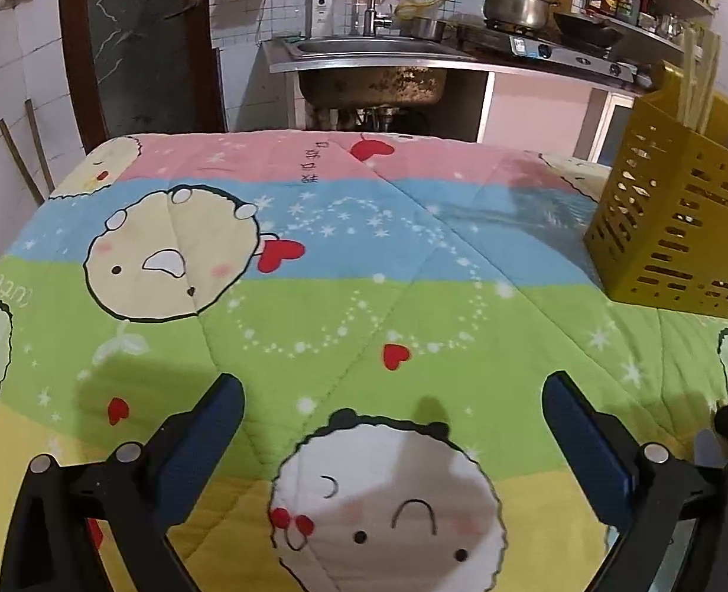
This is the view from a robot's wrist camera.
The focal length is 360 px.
* **closest to lens, point <613, 175> or the pot at <515, 4>:** point <613, 175>
* **depth of point <624, 71>:** 99.8 cm
* **depth at the quilt at <332, 276>:** 21.5 cm
* **depth to point <577, 457>:** 8.1 cm
* **the dark door at <143, 16> / point <575, 65> distance:** 160.4 cm
